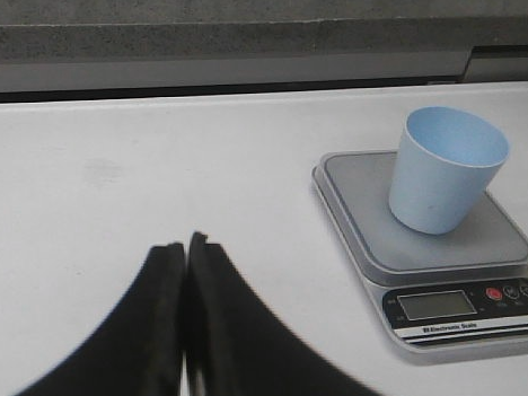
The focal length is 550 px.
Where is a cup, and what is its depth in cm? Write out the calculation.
Location: (425, 178)
Edge pixels: (427, 232), (465, 112)
Span in the image = √((465 - 427)² + (232 - 112)²) = 126 px
True span ≈ 10.0 cm
Distance = focal length × true span / span in the image = 550 × 10.0 / 126 = 43.7 cm
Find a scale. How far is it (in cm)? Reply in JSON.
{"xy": [458, 296], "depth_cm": 42.3}
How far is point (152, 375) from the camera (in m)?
0.069
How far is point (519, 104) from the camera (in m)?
0.680
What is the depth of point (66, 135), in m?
0.590
